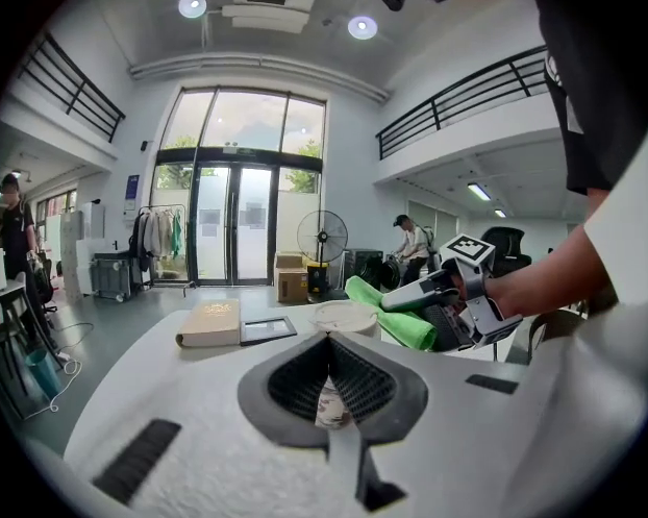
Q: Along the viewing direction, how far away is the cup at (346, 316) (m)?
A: roughly 0.17 m
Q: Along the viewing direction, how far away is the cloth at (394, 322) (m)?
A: roughly 0.18 m
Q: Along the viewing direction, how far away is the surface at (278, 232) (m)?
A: roughly 3.09 m
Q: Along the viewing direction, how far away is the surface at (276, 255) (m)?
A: roughly 2.71 m
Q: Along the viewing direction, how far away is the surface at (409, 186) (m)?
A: roughly 3.73 m
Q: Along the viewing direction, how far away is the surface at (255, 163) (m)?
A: roughly 2.65 m
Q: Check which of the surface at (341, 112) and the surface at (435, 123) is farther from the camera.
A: the surface at (341, 112)
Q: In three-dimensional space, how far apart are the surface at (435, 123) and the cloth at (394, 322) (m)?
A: roughly 3.32 m
